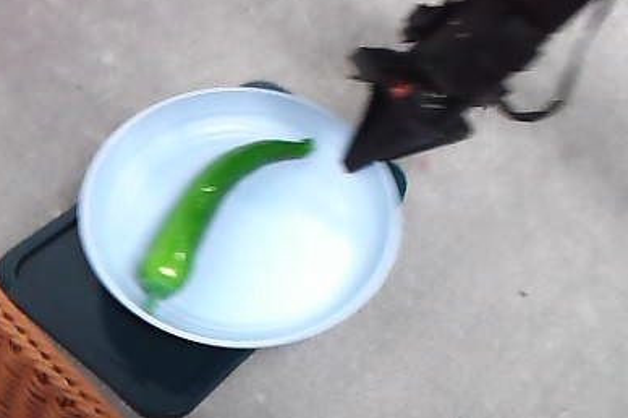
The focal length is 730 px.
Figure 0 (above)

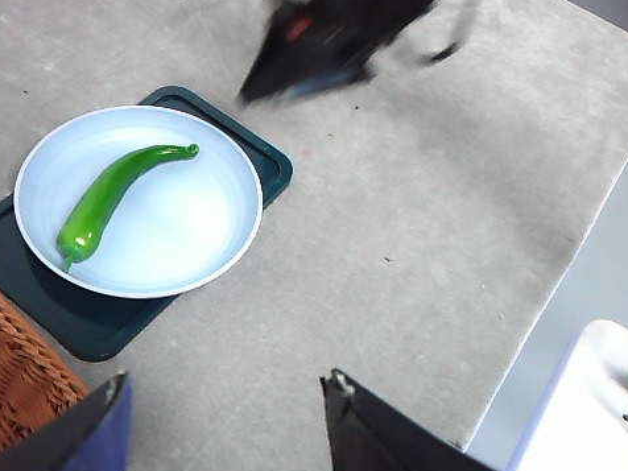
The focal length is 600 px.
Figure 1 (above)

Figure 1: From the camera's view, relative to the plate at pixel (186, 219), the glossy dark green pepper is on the left.
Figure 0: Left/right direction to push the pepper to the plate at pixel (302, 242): right.
